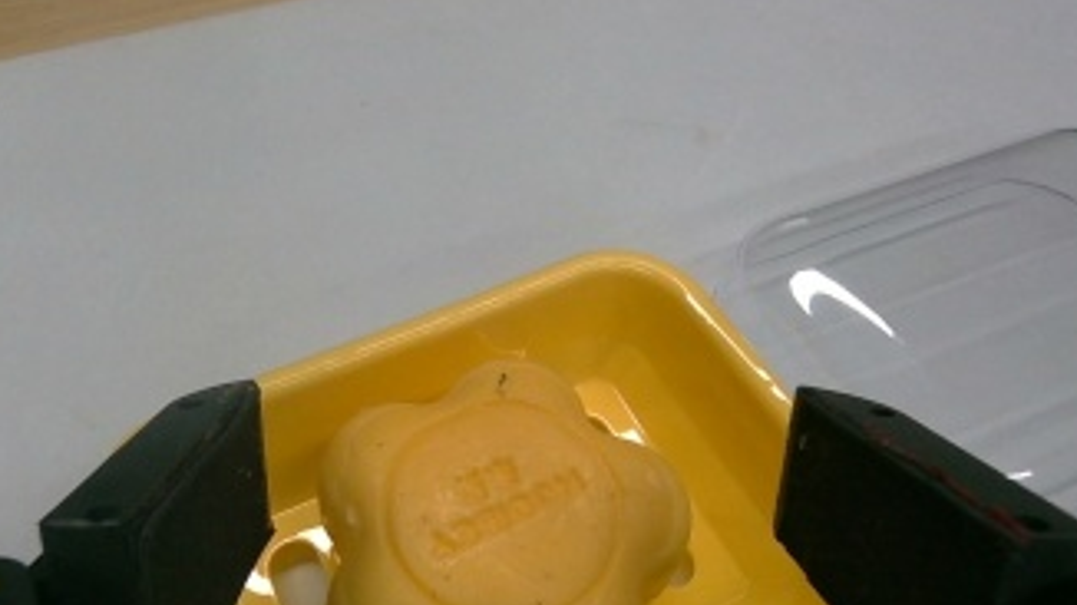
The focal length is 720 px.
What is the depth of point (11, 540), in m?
0.157
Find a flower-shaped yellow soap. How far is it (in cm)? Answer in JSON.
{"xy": [503, 540], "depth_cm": 11.2}
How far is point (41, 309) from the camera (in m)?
0.189
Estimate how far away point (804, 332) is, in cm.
19.0
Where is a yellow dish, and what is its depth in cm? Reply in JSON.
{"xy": [652, 328], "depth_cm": 15.8}
